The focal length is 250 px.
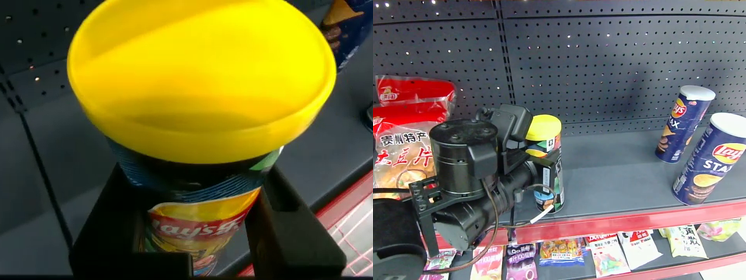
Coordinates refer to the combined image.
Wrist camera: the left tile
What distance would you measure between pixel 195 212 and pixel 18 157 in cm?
29.5

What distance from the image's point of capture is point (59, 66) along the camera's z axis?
1.076 ft

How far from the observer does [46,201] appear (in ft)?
0.857

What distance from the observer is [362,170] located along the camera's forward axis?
31.9 centimetres

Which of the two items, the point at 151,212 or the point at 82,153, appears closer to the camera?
the point at 151,212

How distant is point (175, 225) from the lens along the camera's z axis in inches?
3.26

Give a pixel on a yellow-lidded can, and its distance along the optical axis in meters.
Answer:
(204, 78), 0.064 meters

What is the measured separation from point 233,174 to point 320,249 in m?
0.030

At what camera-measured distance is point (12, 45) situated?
281mm

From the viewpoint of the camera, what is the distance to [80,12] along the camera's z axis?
11.79 inches

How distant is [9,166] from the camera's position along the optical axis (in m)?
0.282

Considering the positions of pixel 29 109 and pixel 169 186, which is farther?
pixel 29 109

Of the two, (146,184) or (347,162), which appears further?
(347,162)

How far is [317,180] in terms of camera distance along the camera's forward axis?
0.989 feet

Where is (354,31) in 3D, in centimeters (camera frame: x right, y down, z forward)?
(22.3, -14.3, 35.4)

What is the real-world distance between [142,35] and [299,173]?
282mm

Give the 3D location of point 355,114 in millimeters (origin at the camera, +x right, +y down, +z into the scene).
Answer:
(242, -36, 381)

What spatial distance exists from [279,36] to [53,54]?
12.60 inches
